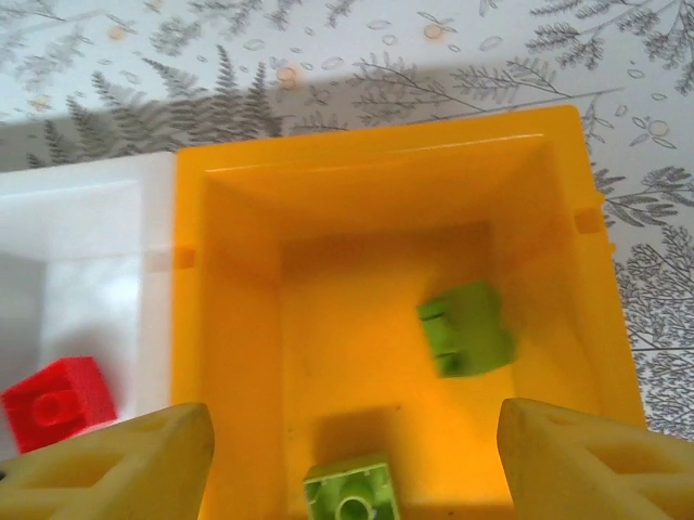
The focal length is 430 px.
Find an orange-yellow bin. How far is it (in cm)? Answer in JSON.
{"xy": [317, 238], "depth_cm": 19.4}
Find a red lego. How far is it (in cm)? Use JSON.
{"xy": [63, 400], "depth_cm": 17.4}
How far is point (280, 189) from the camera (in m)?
0.138
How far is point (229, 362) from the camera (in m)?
0.132
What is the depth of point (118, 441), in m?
0.072
